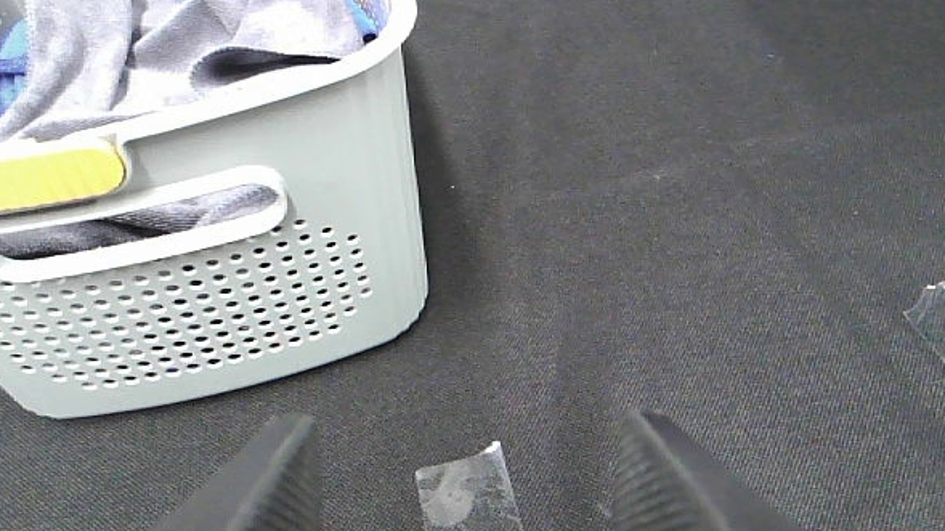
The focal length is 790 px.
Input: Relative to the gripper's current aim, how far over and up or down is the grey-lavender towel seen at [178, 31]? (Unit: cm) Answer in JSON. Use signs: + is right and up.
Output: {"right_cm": -16.9, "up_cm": 3.1}
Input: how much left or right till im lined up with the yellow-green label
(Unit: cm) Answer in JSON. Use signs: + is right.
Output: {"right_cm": -14.7}
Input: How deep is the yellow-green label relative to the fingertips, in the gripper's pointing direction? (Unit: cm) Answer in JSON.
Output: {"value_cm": 17.0}
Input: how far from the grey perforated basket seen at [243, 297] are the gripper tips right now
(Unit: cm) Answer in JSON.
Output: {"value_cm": 26.5}
